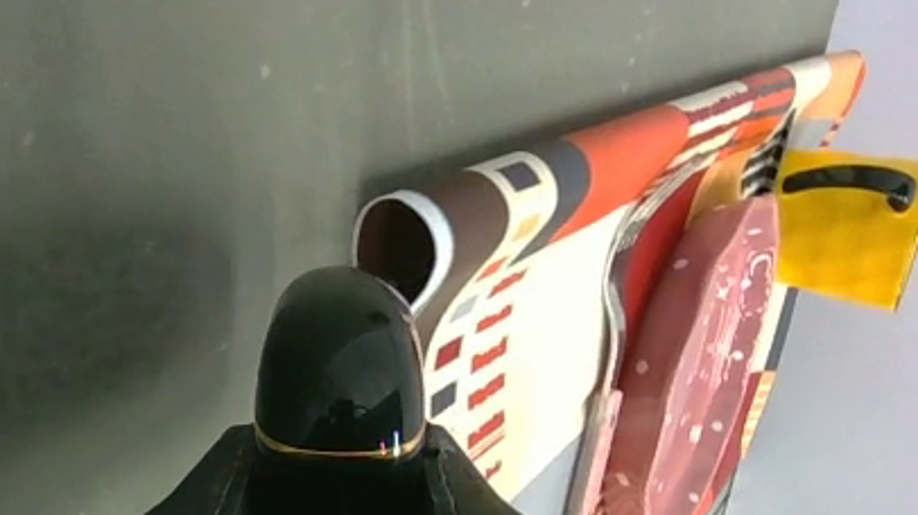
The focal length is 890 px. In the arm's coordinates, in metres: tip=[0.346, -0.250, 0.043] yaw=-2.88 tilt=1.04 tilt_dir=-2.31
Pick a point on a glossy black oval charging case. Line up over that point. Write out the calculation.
Glossy black oval charging case: pixel (338, 446)
Going straight down, the gripper lands at: (215, 404)
Offset right in the image ≈ -0.021 m (as if seen from straight overhead; perspective puts the point's pixel right of the landing spot)
Offset up in the image ≈ 0.014 m (as if seen from straight overhead; perspective puts the point's pixel below the landing spot)
Image right, in the arm's axes = (cos(yaw), sin(yaw)) = (cos(-2.88), sin(-2.88)) = (-0.966, -0.259)
Image up, in the arm's axes = (-sin(yaw), cos(yaw)) = (0.259, -0.966)
Move = offset right × image right + offset up × image up = -0.021 × (-0.966, -0.259) + 0.014 × (0.259, -0.966) = (0.024, -0.008) m
New position = tip + move = (0.346, -0.250) + (0.024, -0.008) = (0.370, -0.258) m
Length of the move = √(0.024² + (-0.008)²) = 0.025 m
Lined up before the move (within 0.02 m)? 0.025 ≥ 0.02, so no
